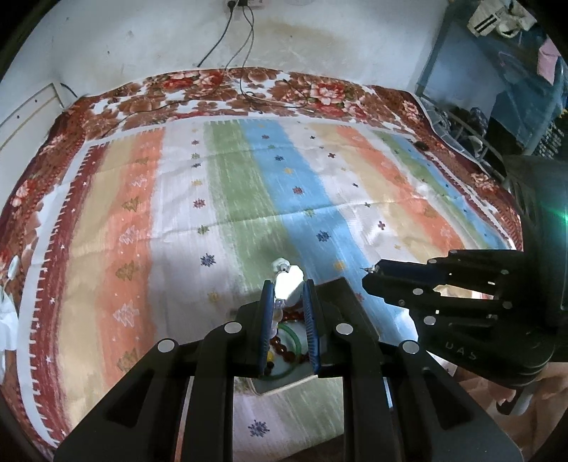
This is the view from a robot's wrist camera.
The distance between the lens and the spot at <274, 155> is 19.6 inches.
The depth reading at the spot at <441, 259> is 5.6 inches.
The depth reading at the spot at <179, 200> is 14.2 inches.
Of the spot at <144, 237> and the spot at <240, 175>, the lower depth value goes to the spot at <144, 237>.
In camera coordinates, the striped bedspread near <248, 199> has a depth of 15.5 inches.
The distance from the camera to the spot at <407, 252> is 15.1 inches.
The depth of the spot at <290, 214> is 15.3 inches.
